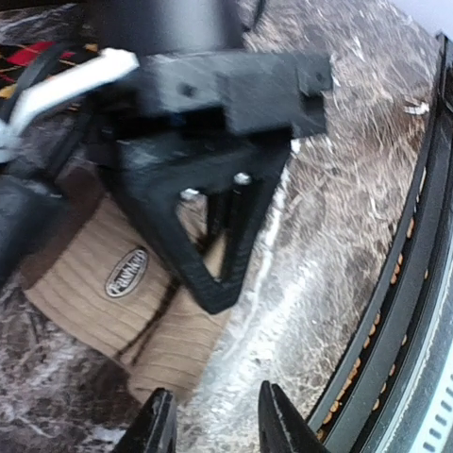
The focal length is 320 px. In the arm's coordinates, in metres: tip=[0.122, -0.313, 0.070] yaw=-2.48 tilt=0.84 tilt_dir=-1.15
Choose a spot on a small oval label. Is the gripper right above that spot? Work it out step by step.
Small oval label: pixel (126, 276)
Going straight down, the gripper lands at: (191, 386)
Gap right in the image ≈ -0.030 m
Gap up in the image ≈ 0.050 m
Image right, in the arm's axes = (cos(yaw), sin(yaw)) = (cos(-2.48), sin(-2.48)) = (-0.789, -0.614)
Image up, in the arm's axes = (-sin(yaw), cos(yaw)) = (0.614, -0.789)
Move = gap right × image right + gap up × image up = -0.030 × (-0.789, -0.614) + 0.050 × (0.614, -0.789) = (0.054, -0.021) m
New position = tip + move = (0.122, -0.313) + (0.054, -0.021) = (0.176, -0.334) m
Length of the move = √(0.054² + (-0.021)²) = 0.058 m
Lined up (within 0.02 m)? 0.058 ≥ 0.02, so no
